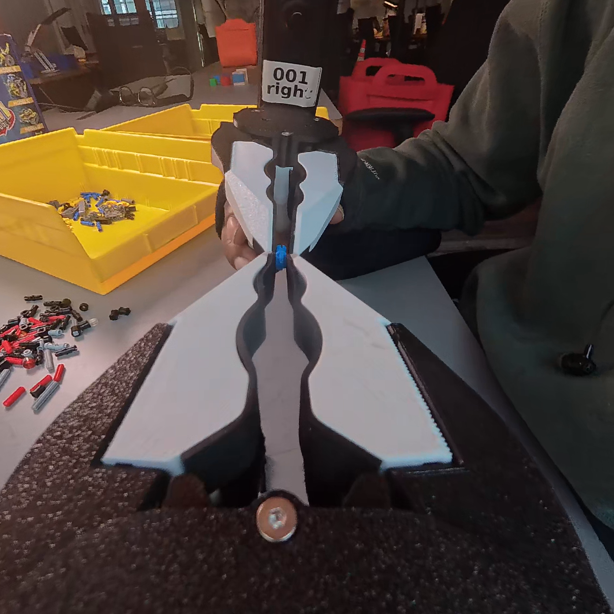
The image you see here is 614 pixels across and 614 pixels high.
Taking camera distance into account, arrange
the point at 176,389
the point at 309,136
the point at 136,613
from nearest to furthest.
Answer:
the point at 136,613, the point at 176,389, the point at 309,136

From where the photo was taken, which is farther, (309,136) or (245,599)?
(309,136)

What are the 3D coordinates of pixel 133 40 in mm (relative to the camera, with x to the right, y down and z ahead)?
(-1776, -2715, 3379)

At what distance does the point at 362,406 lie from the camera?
7.6 cm

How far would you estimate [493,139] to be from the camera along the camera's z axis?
33.0 centimetres

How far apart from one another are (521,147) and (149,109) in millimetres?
879

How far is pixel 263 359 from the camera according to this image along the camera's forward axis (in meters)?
0.282

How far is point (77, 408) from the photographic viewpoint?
7.1 centimetres

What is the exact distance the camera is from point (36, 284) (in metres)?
0.365

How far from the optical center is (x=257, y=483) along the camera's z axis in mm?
206

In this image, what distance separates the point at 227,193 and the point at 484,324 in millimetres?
209

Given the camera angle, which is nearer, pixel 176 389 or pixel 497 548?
pixel 497 548

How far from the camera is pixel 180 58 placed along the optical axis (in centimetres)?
430.4

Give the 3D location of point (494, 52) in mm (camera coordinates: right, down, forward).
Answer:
(156, -215, 300)

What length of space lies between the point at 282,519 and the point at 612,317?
216 mm

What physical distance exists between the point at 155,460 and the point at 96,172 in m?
0.605

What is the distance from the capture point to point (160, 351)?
0.086 metres

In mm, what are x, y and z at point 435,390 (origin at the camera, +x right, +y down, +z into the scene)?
(27, 18, 80)

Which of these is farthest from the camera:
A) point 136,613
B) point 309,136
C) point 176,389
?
point 309,136

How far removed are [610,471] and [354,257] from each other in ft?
0.815

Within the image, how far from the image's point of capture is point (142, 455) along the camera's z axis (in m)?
0.064

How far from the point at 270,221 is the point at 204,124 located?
60.6cm
